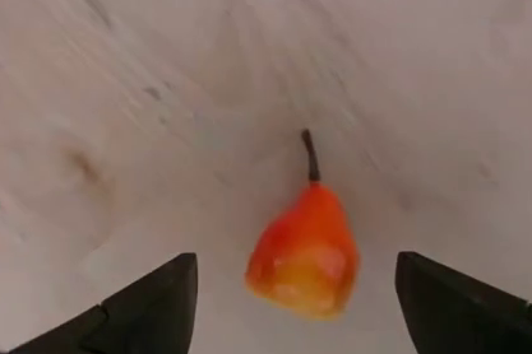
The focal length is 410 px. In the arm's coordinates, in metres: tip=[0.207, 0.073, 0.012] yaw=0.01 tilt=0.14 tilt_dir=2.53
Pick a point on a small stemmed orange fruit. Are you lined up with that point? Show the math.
Small stemmed orange fruit: pixel (302, 264)
Spot straight below the gripper: (296, 260)
Error right in the picture ≈ 0.002 m
Error up in the picture ≈ -0.001 m
Picture right, in the arm's axes = (cos(yaw), sin(yaw)) = (cos(0.01), sin(0.01)) = (1.000, 0.010)
Picture up, in the arm's axes = (-sin(yaw), cos(yaw)) = (-0.010, 1.000)
Move = error right × picture right + error up × picture up = 0.002 × (1.000, 0.010) + (-0.001) × (-0.010, 1.000) = (0.002, -0.001) m
Goal = tip + move = (0.207, 0.073) + (0.002, -0.001) = (0.209, 0.072) m
Distance to move = √(0.002² + (-0.001)²) = 0.002 m
Lined up (within 0.02 m)? 0.002 < 0.02, so yes
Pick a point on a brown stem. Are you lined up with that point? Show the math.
Brown stem: pixel (314, 177)
Spot straight below the gripper: (296, 260)
Error right in the picture ≈ 0.005 m
Error up in the picture ≈ 0.019 m
Picture right, in the arm's axes = (cos(yaw), sin(yaw)) = (cos(0.01), sin(0.01)) = (1.000, 0.010)
Picture up, in the arm's axes = (-sin(yaw), cos(yaw)) = (-0.010, 1.000)
Move = error right × picture right + error up × picture up = 0.005 × (1.000, 0.010) + 0.019 × (-0.010, 1.000) = (0.005, 0.019) m
Goal = tip + move = (0.207, 0.073) + (0.005, 0.019) = (0.212, 0.092) m
Distance to move = √(0.005² + 0.019²) = 0.01965 m
Lined up (within 0.02 m)? 0.01965 < 0.02, so yes
